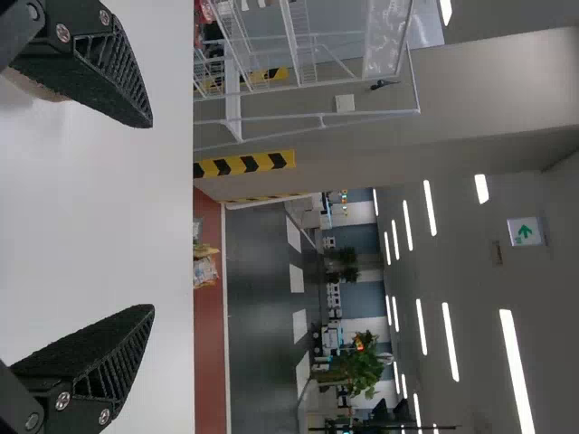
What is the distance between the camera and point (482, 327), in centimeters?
447.4 cm, roughly.
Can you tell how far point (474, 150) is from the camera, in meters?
It's roughly 2.353 m from the lens.
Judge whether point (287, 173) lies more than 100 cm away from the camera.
Yes.
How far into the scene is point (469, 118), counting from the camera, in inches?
Maybe 85.7 in.
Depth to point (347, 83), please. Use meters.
The depth is 2.352 m.
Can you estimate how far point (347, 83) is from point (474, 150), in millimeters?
Just about 951 mm.
